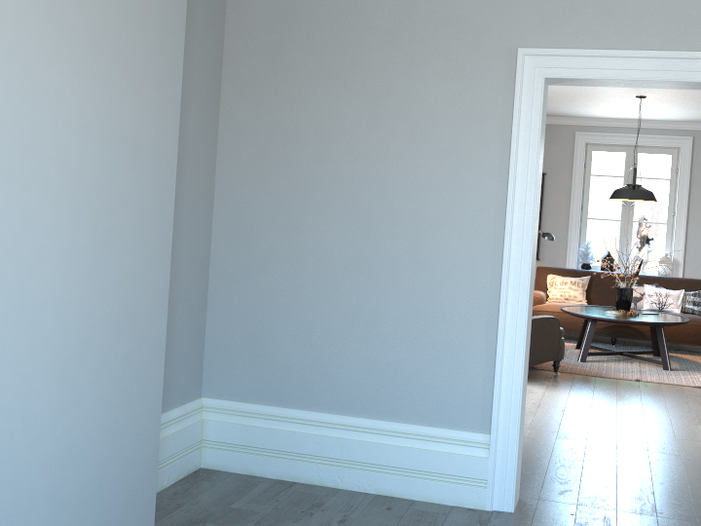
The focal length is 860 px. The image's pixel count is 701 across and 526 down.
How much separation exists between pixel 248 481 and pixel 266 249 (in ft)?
3.80

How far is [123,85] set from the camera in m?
3.15

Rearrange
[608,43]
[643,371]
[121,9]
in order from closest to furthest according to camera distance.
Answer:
[121,9] → [608,43] → [643,371]

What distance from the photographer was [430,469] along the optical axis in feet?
13.8

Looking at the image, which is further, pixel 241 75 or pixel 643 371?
pixel 643 371

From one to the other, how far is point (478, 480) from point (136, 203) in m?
2.07

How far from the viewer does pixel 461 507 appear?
13.6ft

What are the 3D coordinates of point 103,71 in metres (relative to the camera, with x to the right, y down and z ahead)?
(-0.86, -0.67, 3.03)

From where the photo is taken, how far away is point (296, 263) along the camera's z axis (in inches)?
174

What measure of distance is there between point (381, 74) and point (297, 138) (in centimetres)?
54

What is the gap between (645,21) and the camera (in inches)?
152

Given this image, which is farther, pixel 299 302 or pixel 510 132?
pixel 299 302

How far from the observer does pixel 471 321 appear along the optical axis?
13.6ft

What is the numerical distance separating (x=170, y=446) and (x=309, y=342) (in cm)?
83

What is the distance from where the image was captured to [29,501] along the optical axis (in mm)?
2873

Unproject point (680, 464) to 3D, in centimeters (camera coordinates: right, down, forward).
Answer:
(197, 120, 510)

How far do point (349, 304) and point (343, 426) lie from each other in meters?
0.61

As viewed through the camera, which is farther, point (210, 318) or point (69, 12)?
point (210, 318)

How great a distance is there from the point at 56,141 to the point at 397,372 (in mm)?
2086

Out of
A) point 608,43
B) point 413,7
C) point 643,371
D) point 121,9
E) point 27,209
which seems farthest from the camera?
point 643,371

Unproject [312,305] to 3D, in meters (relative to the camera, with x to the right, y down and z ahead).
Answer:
(-0.19, 0.21, 4.40)

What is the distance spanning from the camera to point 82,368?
10.1ft

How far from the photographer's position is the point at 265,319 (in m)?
4.48
